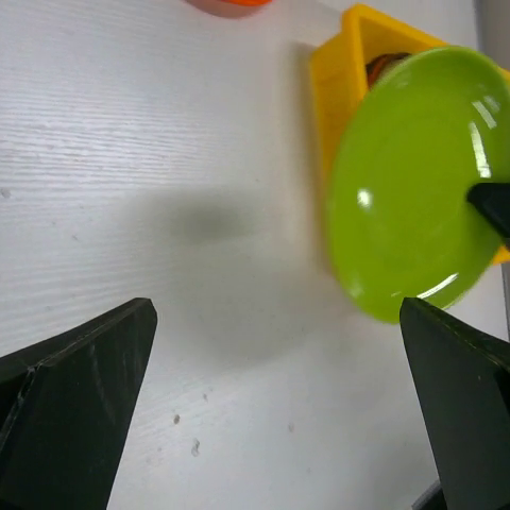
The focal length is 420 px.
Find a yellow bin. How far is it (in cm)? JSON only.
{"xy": [370, 34], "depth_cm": 36.2}
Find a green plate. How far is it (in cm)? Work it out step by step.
Position in the image: (436, 130)
Edges: (383, 320), (461, 47)
Span in the image = √((461 - 383)² + (320 - 47)²) = 284 px
Real span ≈ 14.8 cm
Distance from the camera = focal length · real span / span in the image = 420 · 14.8 / 284 = 21.9 cm
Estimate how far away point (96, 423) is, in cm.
10.7
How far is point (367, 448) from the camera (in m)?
0.41
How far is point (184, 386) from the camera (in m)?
0.28
